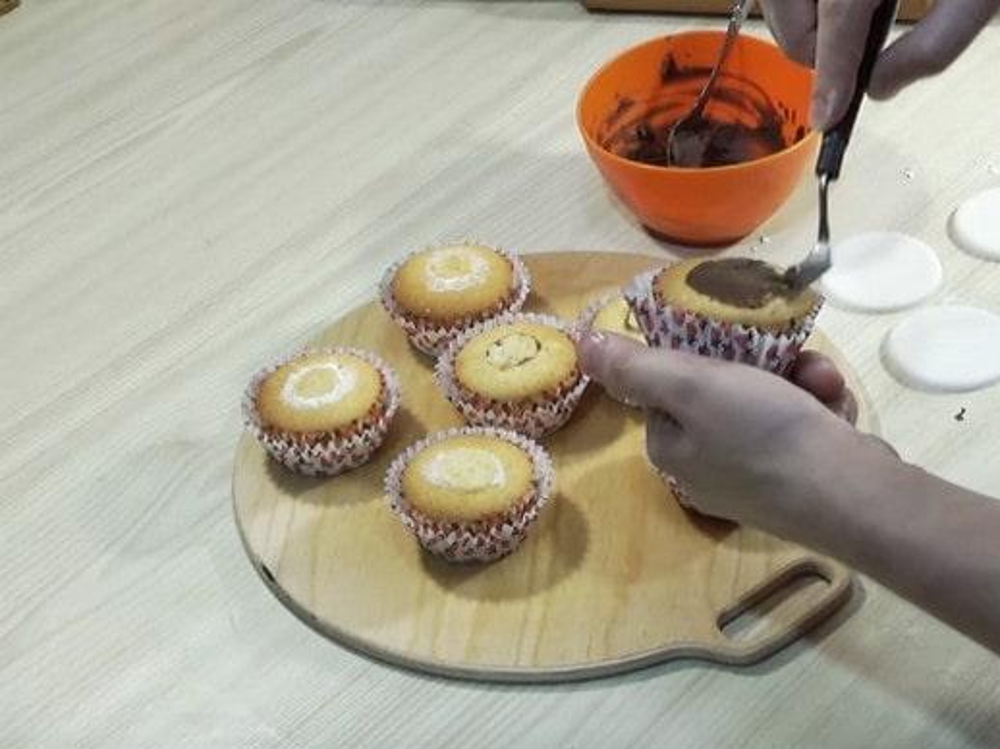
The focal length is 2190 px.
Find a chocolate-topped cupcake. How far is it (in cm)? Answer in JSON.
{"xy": [724, 315], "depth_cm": 86.7}
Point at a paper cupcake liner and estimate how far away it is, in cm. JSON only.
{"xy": [715, 331], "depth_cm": 86.6}
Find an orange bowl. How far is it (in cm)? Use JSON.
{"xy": [666, 101], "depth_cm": 108.8}
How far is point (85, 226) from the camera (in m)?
1.094
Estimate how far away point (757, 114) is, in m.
1.080
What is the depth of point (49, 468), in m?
0.961
